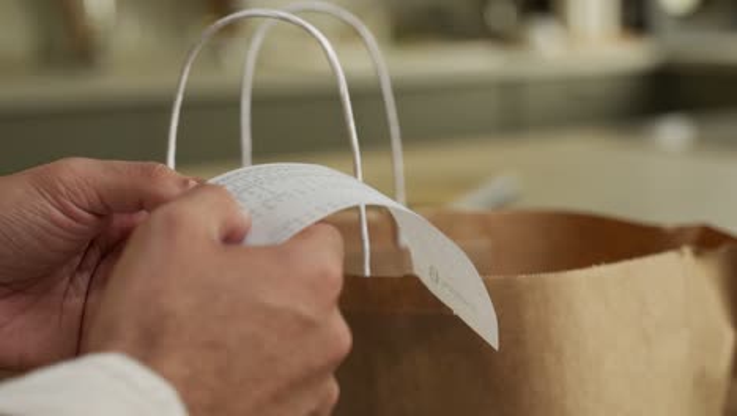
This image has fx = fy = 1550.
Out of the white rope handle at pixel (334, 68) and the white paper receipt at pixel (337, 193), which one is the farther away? I'd go with the white rope handle.
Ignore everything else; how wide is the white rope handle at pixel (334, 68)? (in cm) 9.5 centimetres, roughly.
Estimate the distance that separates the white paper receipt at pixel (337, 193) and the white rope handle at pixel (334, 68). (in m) roughly 0.114 metres
